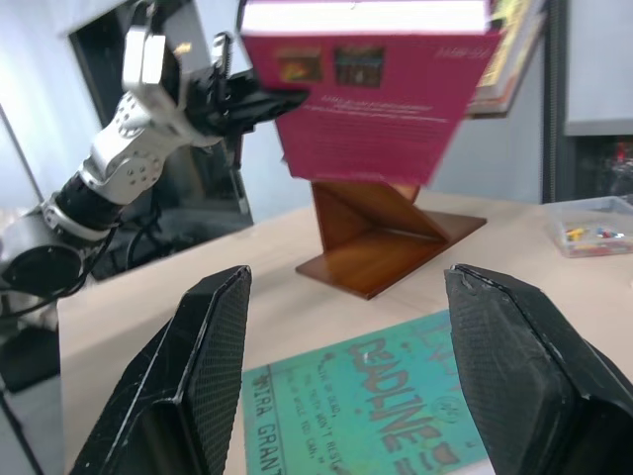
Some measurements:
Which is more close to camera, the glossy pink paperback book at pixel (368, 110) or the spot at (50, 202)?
glossy pink paperback book at pixel (368, 110)
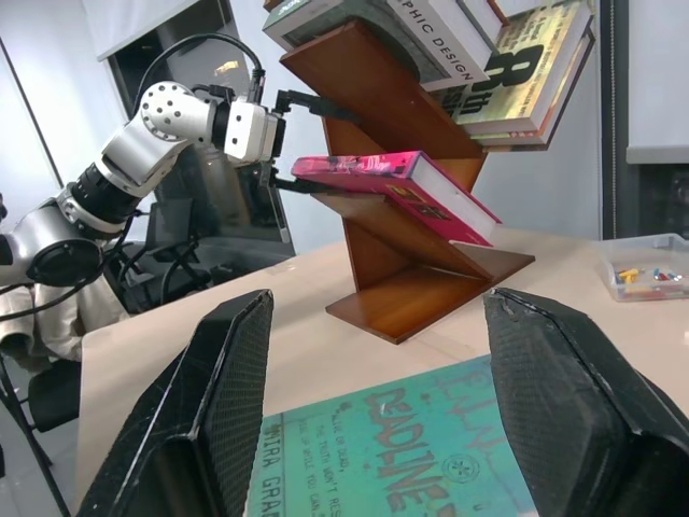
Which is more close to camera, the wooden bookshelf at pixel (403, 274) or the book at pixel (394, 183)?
book
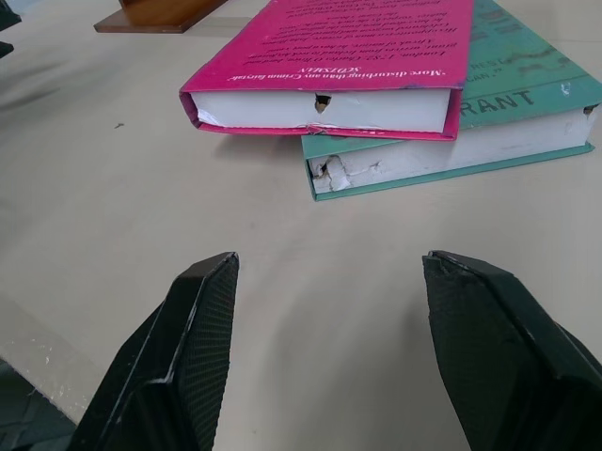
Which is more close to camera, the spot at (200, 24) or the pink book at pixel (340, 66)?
pink book at pixel (340, 66)
